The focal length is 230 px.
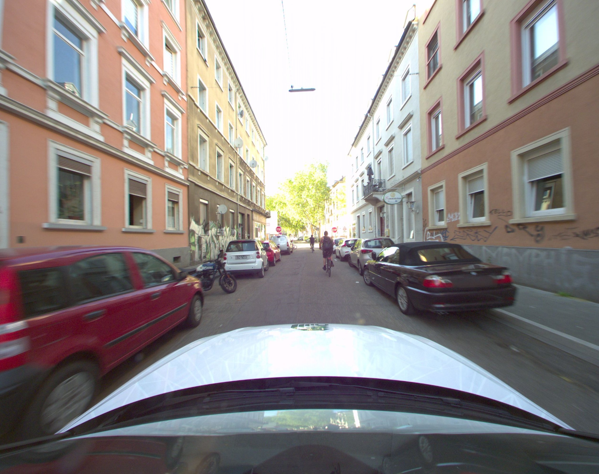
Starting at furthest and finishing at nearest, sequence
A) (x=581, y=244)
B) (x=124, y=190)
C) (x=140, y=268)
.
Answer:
(x=124, y=190)
(x=581, y=244)
(x=140, y=268)

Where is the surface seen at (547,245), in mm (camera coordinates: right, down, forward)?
(5948, 203, 5317)

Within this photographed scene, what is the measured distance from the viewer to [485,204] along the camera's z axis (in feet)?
23.6

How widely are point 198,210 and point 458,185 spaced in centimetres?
1259

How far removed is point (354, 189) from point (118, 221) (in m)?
24.6

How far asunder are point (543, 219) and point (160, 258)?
26.8 ft

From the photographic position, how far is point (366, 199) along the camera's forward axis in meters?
19.3

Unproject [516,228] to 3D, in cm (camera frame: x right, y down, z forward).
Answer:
(599, -23, 616)

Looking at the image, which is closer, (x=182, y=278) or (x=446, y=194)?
(x=182, y=278)

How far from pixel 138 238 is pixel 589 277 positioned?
12.3 meters

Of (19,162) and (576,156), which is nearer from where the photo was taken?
(576,156)

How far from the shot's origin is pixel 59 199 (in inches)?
235

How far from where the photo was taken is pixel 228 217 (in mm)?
17925

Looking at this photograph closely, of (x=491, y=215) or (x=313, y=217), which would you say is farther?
(x=313, y=217)

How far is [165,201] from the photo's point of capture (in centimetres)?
1016

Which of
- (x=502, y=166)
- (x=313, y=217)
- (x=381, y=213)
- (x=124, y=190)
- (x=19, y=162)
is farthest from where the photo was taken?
(x=313, y=217)

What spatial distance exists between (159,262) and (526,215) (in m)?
8.67

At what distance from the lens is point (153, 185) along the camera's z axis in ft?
30.9

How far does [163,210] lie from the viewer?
1004 cm

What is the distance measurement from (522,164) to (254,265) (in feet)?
29.0

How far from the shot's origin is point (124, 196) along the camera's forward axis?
25.9ft

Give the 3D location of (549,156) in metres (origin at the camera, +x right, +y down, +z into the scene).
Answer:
(6.12, -1.94, 5.41)

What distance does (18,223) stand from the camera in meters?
5.08
